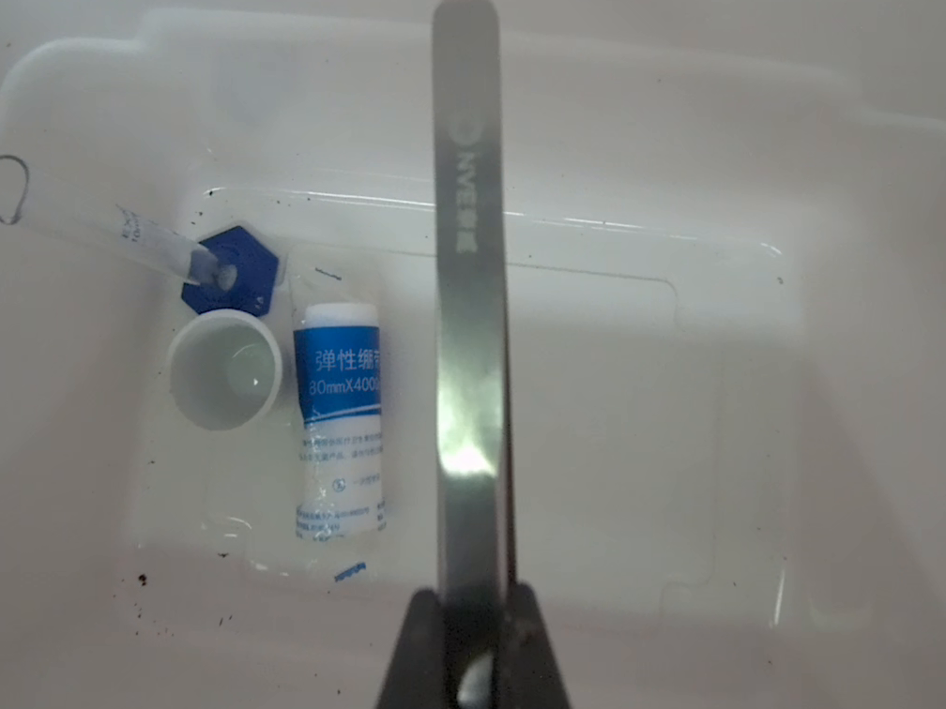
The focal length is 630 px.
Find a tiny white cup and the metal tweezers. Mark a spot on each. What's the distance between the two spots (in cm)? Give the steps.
Tiny white cup: at (223, 360), depth ≈ 25.1 cm
Metal tweezers: at (474, 703), depth ≈ 7.9 cm
Difference in the image plane ≈ 9.9 cm
Depth difference = 25.1 - 7.9 = 17.2 cm
Distance = √(difference in the image plane² + depth difference²) = √(9.9² + 17.2²) = 19.8 cm
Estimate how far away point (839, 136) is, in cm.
19.0
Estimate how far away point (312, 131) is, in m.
0.233
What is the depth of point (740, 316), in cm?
27.3
